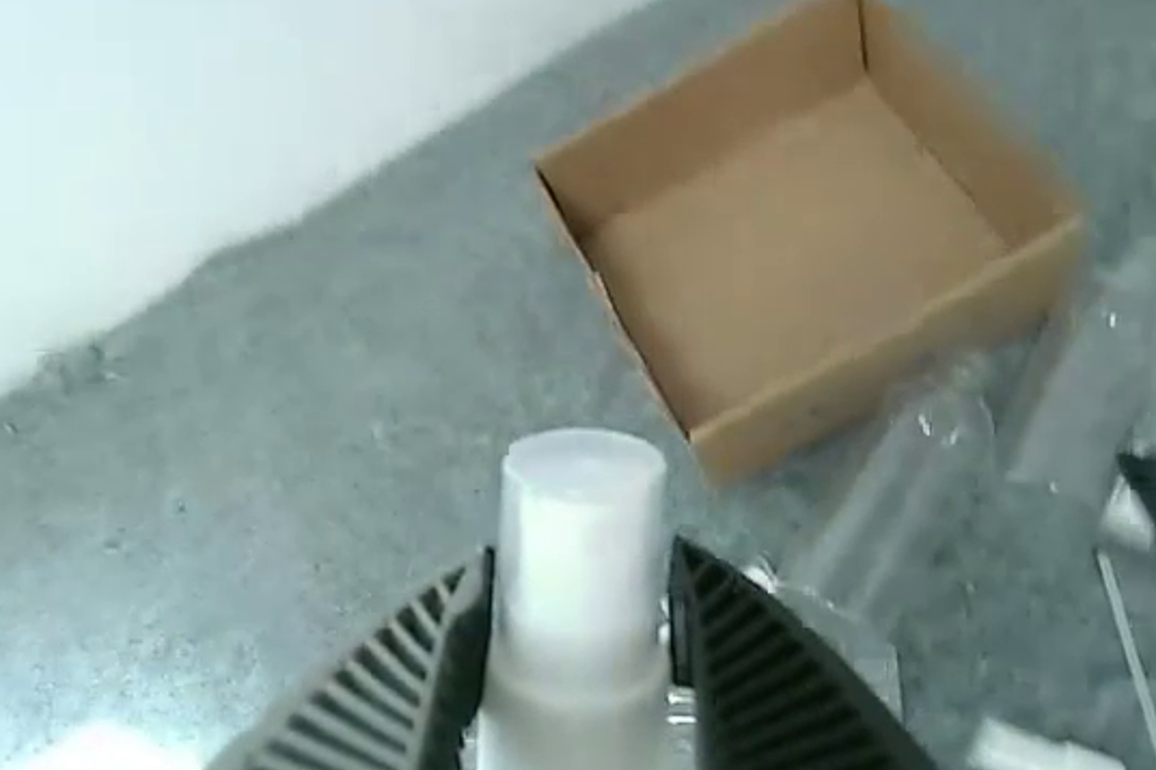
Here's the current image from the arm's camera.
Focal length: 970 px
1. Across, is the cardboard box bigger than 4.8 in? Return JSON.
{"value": true}
